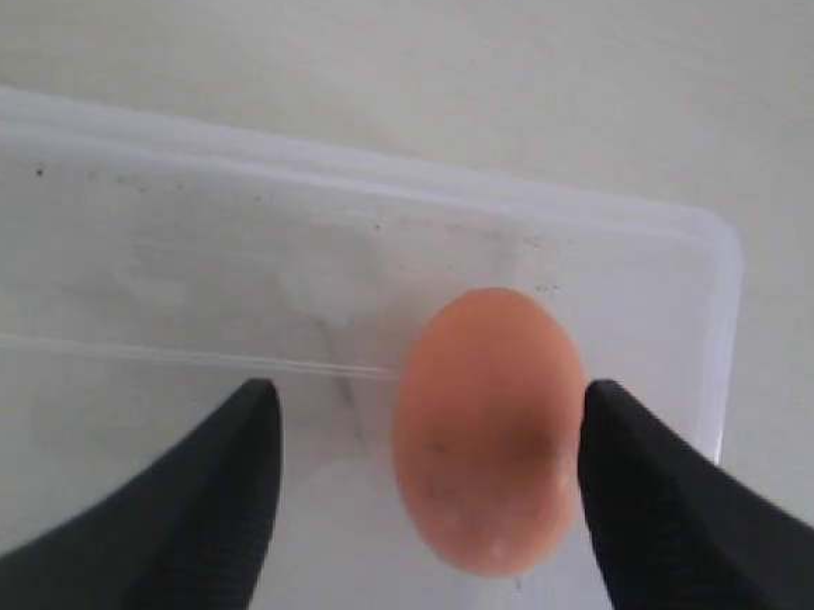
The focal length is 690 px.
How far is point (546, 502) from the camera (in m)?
0.132
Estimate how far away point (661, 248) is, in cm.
18.9
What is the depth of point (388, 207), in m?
0.169
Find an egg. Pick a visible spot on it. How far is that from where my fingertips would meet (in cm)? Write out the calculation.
Where the fingertips would meet: pixel (439, 427), depth ≈ 12.0 cm
Egg: pixel (488, 427), depth ≈ 13.0 cm
Forward = object depth − fingertip depth = 13.0 − 12.0 = 1.0 cm
Right of the fingertips ≈ 0.9 cm
Down from the fingertips ≈ 0.3 cm
Total distance = √(forward² + right² + down²) = √(1.0² + 0.9² + 0.3²) = 1.4 cm
